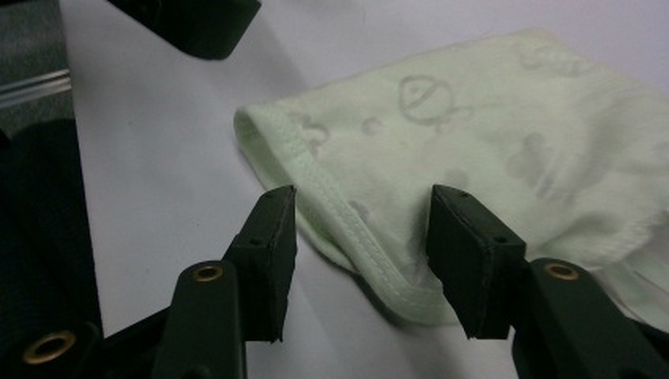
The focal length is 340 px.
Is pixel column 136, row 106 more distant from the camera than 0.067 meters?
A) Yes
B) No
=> A
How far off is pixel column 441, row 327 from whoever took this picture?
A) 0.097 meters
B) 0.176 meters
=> A
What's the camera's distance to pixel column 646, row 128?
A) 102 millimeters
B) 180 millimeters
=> A
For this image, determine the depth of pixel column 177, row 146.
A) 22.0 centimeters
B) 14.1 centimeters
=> B
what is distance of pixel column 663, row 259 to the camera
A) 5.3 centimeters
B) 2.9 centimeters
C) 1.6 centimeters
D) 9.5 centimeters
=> D
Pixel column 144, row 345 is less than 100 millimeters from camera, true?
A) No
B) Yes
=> B
